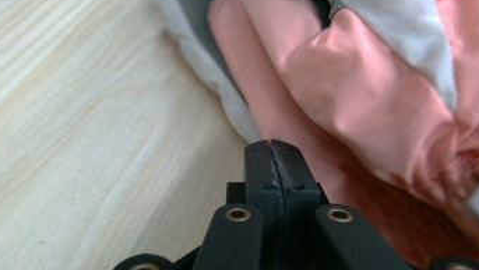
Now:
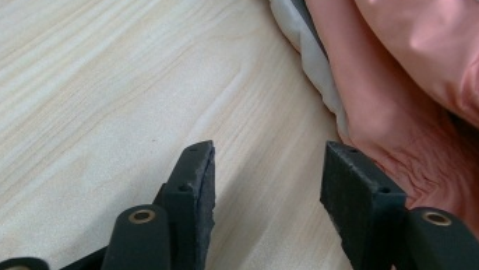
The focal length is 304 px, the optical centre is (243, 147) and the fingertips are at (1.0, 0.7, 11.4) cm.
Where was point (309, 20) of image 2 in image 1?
[223, 64]
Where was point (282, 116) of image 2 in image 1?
[208, 182]
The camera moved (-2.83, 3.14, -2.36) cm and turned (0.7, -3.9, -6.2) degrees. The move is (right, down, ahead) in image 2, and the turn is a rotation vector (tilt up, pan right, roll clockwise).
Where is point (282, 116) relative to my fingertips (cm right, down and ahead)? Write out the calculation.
Match in image 1: (208, 182)
Lens distortion: small
With the camera's turn undone = (208, 182) rotated by (-0.7, 3.9, 6.2) degrees = (225, 183)
Parallax in y = 183 − 116 = 67 px
Pixels from centre = 183 − 147 = 36 px
Depth = (focal length × move down − pixels from centre × move ahead) / parallax = (304 × 3.14 − 36 × (-2.36)) / 67 = (954.56 − (-84.96)) / 67 = 1039.52 / 67 = 15.5 cm
Right of the camera = (x − centre x) × depth / focal length = (282 − 243) × 15.5 / 304 = 2.0 cm
Down from the camera = (y − centre y) × depth / focal length = (116 − 147) × 15.5 / 304 = -1.6 cm
From the fingertips = (right, down, depth) − fingertips = (2.0, -1.6, 15.5) − (1.0, 0.7, 11.4) = (1.0, -2.3, 4.1) cm
Between the fingers? no
